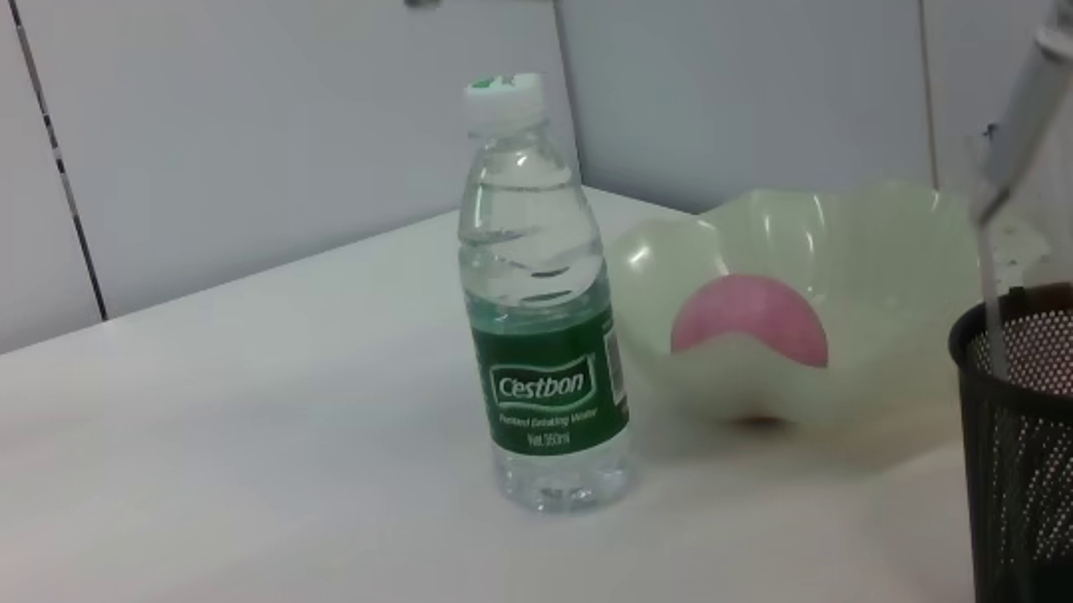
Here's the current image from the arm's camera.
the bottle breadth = 0.057 m
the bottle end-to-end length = 0.178 m
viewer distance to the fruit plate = 0.626 m
